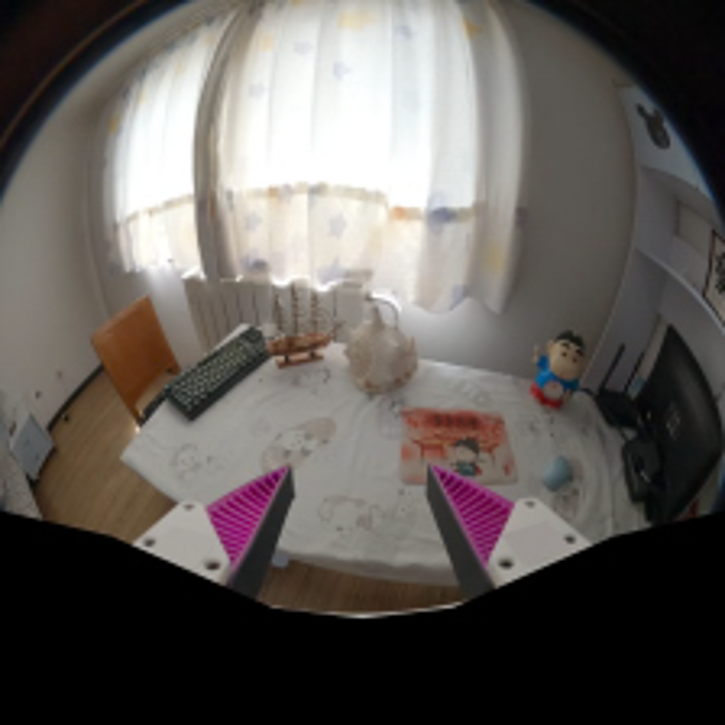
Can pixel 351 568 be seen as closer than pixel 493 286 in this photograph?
Yes

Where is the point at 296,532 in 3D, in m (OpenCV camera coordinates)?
(-0.115, 0.296, 0.415)

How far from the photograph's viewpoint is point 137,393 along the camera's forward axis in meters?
0.824

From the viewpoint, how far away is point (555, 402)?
65.3 cm

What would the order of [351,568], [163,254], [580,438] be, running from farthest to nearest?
[163,254]
[580,438]
[351,568]

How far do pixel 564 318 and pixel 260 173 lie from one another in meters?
1.164

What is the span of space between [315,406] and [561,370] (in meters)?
0.618

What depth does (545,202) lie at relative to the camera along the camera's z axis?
64.3 centimetres

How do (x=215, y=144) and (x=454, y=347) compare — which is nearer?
(x=215, y=144)

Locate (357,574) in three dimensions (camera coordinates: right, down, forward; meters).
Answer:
(-0.009, 0.366, 0.383)

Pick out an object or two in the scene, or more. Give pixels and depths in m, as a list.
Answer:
- red-and-orange flat mat [457,435]: 0.606 m
- orange chair [137,351]: 0.814 m
- black keyboard [221,373]: 0.656 m
- table [357,487]: 0.498 m

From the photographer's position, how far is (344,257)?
91.3cm

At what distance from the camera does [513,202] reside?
0.608 metres

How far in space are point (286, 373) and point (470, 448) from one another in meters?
0.496

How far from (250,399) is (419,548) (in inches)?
19.70

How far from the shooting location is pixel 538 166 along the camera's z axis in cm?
57.9

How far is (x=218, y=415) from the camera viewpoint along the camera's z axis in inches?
23.52

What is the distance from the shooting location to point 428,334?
3.467ft
